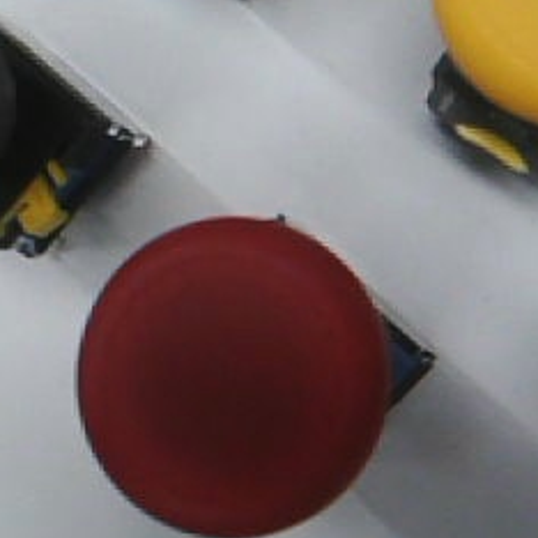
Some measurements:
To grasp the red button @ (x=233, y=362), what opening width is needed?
about 1.5 in
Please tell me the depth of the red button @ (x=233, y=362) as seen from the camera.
about 5.3 in
